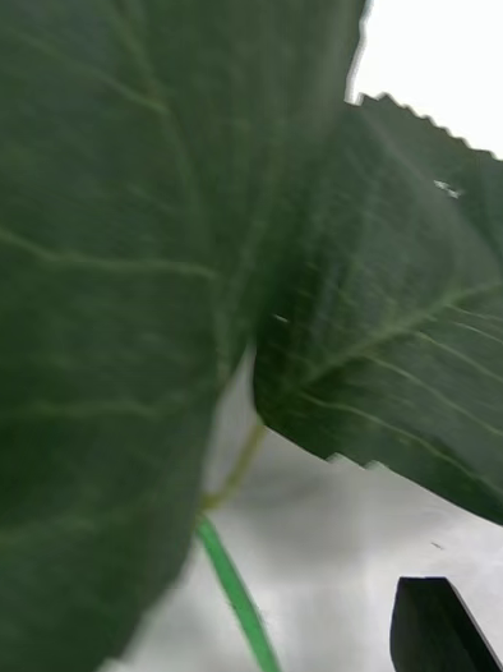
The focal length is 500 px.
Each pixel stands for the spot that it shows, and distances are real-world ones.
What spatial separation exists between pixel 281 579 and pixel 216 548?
0.65 inches

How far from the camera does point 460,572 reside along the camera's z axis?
11.8 cm

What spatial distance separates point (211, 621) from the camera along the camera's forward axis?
0.367 ft

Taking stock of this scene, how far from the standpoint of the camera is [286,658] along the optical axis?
113 mm

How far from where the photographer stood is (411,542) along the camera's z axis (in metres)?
0.116

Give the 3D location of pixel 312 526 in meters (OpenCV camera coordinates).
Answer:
(0.014, 0.044, 0.114)

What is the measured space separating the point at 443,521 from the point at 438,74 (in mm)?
104

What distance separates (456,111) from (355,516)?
9.7cm

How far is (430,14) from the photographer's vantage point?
0.390 feet

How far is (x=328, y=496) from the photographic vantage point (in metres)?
0.115

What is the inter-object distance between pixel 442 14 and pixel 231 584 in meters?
0.140

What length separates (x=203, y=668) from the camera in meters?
0.111

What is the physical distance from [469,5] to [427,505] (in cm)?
11.7

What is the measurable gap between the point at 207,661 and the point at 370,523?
0.160ft

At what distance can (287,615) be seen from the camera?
0.372 feet

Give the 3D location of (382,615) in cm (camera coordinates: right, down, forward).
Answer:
(3.0, 6.5, 11.6)

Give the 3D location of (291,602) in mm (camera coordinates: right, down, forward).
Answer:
(9, 61, 113)

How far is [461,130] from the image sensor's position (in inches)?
4.73
